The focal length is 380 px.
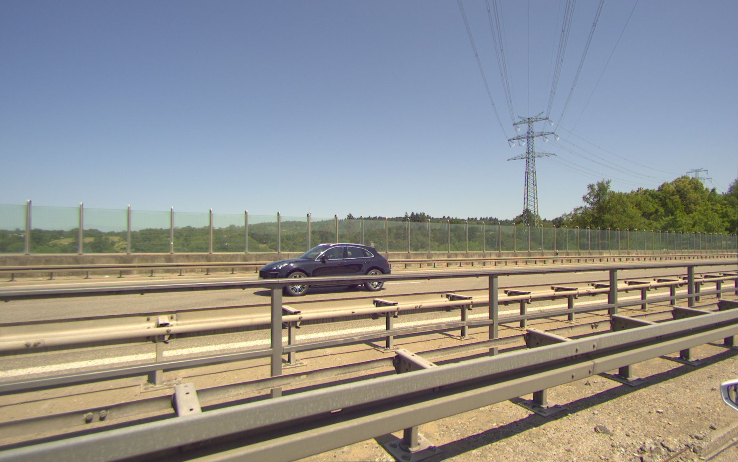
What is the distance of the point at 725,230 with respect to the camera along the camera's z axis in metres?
70.8

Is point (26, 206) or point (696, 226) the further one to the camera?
point (696, 226)

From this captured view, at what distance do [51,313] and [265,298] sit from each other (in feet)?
15.6

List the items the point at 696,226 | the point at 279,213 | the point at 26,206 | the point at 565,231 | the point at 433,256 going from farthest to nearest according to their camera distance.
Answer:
the point at 696,226, the point at 565,231, the point at 433,256, the point at 279,213, the point at 26,206

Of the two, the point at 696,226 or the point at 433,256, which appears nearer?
the point at 433,256

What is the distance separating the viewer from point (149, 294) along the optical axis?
1171 cm

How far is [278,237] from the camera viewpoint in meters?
24.1

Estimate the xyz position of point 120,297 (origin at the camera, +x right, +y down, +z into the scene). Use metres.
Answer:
(-7.45, 1.81, 11.19)

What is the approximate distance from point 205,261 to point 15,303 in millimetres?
10454

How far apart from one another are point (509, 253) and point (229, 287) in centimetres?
2734

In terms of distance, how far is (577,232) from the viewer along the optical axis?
132 ft

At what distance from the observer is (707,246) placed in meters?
57.5

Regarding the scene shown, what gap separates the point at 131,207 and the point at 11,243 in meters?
5.02

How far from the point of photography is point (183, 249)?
21.1m

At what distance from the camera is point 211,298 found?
10780 mm

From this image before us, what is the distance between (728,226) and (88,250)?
316 ft

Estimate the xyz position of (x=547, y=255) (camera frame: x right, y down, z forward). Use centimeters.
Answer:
(1652, 191, 3559)

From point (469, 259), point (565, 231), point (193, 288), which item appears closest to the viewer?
point (193, 288)

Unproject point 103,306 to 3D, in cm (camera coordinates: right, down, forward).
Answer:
(-670, 173, 946)

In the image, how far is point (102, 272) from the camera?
19137 millimetres

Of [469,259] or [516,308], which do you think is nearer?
[516,308]

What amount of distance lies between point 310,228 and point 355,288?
12563 millimetres

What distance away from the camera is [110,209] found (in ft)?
63.9
